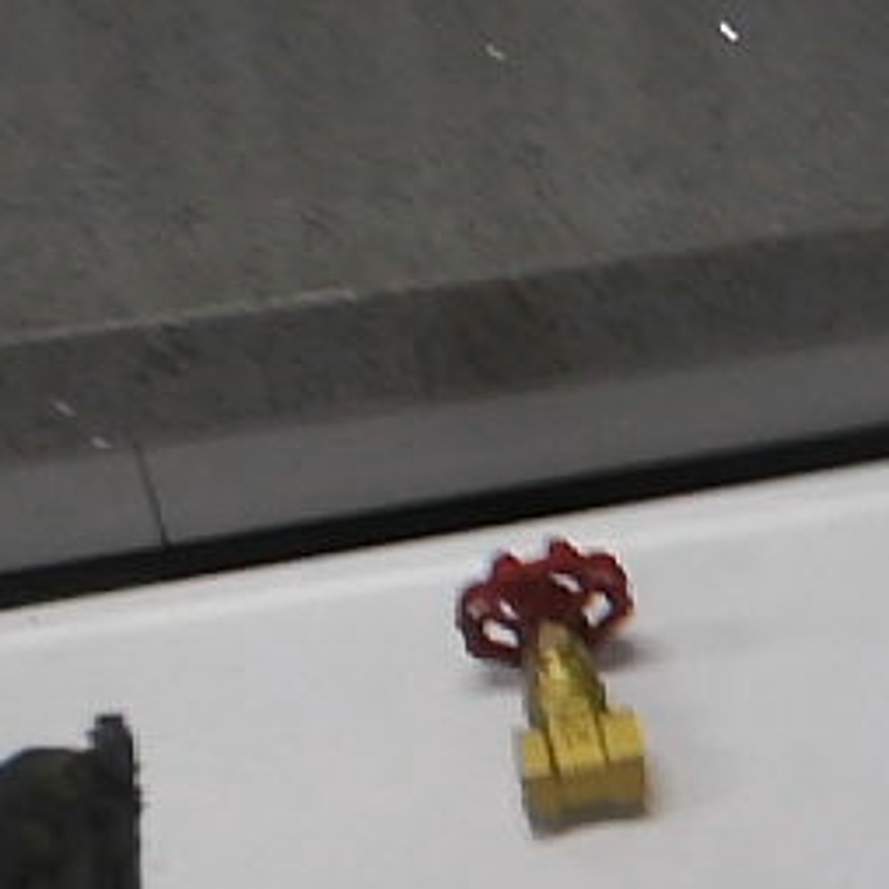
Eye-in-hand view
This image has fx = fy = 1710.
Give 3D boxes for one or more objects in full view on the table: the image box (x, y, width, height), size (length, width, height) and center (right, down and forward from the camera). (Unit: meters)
- brass valve: [518, 620, 130, 210]; [0.050, 0.032, 0.027]; [0.037, 0.079, 0.477] m

